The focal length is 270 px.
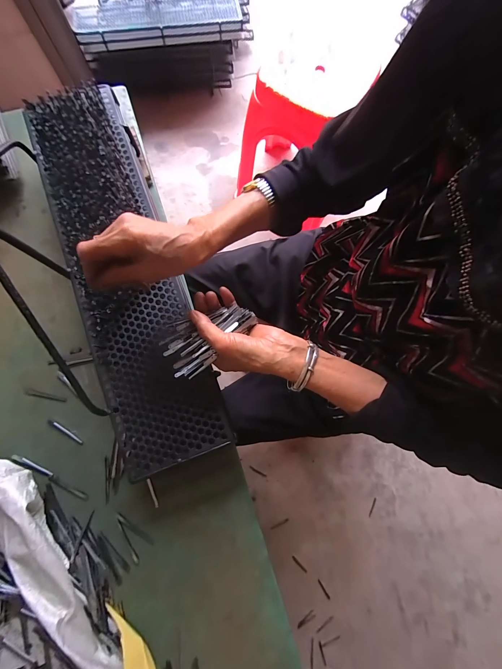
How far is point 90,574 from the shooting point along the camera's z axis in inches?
14.39

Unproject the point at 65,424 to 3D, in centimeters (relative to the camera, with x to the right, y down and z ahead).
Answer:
(-28.2, 13.7, 40.6)

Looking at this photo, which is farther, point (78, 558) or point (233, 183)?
point (233, 183)

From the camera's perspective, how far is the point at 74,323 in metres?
0.469

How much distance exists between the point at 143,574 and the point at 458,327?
19.51 inches

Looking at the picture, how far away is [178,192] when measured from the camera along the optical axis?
1172mm

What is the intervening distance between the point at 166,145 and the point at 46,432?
4.255ft

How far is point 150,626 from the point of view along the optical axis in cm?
36.1

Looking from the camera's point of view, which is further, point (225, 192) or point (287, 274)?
point (225, 192)

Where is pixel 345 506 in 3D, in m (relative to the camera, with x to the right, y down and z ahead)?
(0.330, 0.602, 0.935)

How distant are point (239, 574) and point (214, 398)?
260 mm

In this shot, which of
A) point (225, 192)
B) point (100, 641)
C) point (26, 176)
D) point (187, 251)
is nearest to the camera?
point (187, 251)

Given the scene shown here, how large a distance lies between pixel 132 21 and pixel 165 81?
0.629ft

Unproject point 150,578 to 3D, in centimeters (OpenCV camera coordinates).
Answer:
(-14.2, 34.6, 37.7)

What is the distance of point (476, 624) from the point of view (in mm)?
912

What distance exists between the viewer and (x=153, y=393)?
0.359 m

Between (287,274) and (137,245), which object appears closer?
(137,245)

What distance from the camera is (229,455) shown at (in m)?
0.401

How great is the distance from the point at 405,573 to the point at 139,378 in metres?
1.139

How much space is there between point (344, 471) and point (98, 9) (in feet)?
6.381

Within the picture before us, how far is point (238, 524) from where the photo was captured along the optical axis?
390mm

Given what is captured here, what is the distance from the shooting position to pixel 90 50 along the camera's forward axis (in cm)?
103.3

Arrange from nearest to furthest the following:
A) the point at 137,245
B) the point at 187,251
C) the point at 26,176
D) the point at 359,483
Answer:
the point at 137,245 < the point at 187,251 < the point at 26,176 < the point at 359,483
